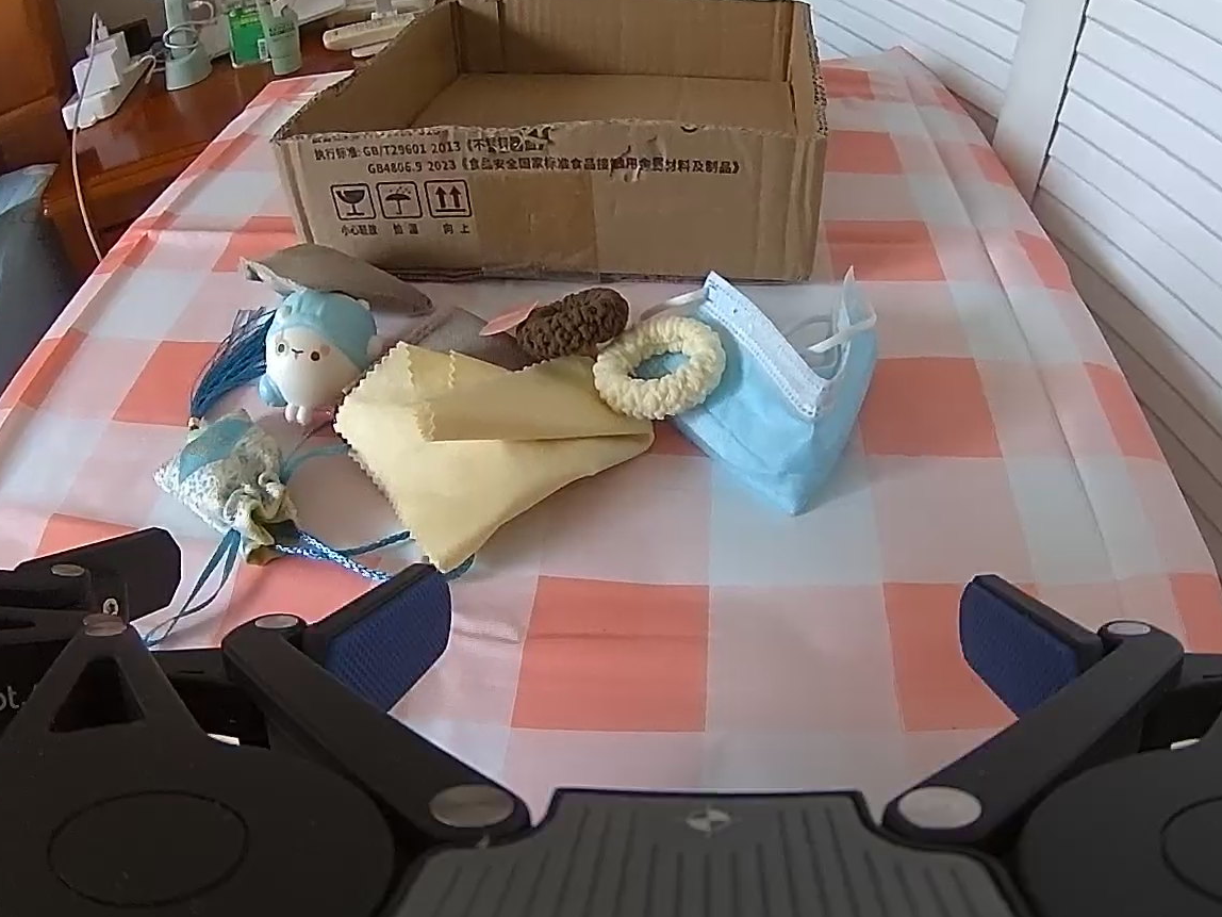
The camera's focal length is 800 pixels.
Operator: Estimate the distance between the camera and the blue-white plush toy seen at 323,338. I need it in centimeters. Roughly is fine. Answer in JSON.
Robot: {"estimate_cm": 28}
Operator: Edge to edge, how wide is the cream scrunchie seen at 655,399? I need it in centimeters. Roughly is fine. Answer in JSON.
Robot: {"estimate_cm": 5}
Operator: Which is the closer of the two, the pink-and-white checked cloth seen at 655,631 or the cream scrunchie seen at 655,399? Answer in JSON.
Robot: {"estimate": "pink-and-white checked cloth"}
Operator: Depth reading at the brown scrunchie seen at 589,318? I need it in centimeters. Roughly is fine. Answer in JSON.
Robot: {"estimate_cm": 28}
